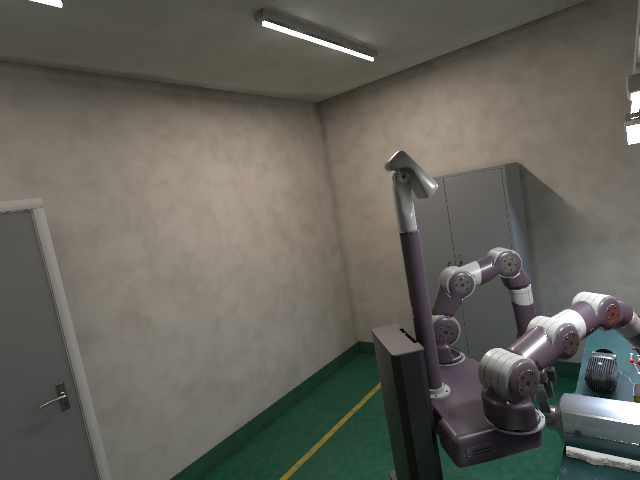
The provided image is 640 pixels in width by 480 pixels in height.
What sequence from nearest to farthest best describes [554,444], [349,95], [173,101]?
[554,444] → [173,101] → [349,95]

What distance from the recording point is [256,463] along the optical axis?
9.372 ft

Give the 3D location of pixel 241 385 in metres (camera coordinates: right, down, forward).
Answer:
(-0.625, 1.158, 3.150)

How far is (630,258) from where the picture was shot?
2.839 meters

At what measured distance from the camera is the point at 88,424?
2.164 metres

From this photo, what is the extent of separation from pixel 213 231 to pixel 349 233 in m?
1.669

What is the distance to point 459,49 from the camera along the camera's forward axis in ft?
10.704

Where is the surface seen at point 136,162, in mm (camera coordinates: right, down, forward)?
(-1214, -513, 2619)

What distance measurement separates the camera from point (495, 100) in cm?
317.3

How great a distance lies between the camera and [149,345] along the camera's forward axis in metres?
2.593

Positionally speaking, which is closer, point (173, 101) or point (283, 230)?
point (173, 101)

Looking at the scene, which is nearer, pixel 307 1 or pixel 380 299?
pixel 307 1

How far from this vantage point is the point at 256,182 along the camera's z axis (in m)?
3.443

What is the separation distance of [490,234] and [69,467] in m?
3.000

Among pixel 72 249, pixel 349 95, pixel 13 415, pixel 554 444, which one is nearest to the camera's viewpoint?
pixel 13 415

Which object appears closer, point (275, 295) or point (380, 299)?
point (275, 295)

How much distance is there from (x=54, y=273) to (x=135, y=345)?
695 millimetres

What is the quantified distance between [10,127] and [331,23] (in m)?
1.863

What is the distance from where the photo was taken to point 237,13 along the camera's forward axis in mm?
2043

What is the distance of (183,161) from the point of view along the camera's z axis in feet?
9.499

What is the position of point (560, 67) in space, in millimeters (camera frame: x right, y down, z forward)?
(1747, -1253, 2875)

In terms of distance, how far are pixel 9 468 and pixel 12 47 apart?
2059mm

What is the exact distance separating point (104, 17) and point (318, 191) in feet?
8.282
